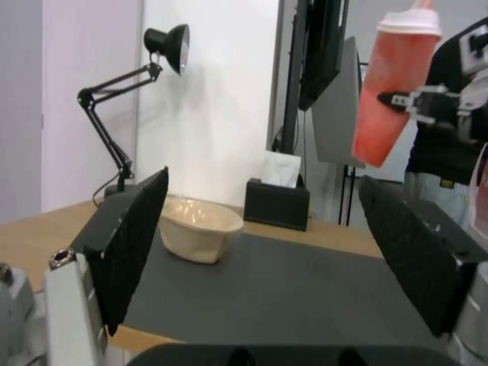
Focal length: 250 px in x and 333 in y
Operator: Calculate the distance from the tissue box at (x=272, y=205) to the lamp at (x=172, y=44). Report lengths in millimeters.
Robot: 499 mm
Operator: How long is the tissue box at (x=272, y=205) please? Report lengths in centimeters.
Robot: 19.9 cm
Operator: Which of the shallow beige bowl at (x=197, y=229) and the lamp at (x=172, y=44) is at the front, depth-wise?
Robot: the shallow beige bowl
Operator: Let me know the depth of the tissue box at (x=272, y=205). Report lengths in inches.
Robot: 30.7 in
